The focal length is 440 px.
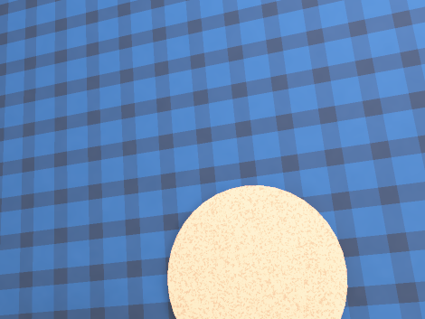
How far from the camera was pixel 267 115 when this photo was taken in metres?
0.25

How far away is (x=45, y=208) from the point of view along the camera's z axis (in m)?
0.28

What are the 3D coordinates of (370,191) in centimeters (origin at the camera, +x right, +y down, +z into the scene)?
(8.2, 1.6, 22.5)

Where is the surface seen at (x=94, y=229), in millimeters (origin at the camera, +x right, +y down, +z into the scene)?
(-70, 42, 266)

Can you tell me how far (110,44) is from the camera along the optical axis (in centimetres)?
28.9

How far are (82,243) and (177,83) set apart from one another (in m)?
0.11

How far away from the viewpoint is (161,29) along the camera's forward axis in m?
0.28

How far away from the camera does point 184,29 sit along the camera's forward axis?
27.5 centimetres

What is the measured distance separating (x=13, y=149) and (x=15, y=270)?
0.255 feet

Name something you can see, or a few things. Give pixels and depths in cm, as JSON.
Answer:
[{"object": "coaster", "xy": [258, 276], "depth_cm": 22.9}]

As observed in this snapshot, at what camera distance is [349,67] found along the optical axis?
9.47 inches

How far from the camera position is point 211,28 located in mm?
270

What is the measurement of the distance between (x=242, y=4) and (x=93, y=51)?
10.3cm

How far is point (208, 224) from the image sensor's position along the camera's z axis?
242mm

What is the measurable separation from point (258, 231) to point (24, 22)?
0.733ft
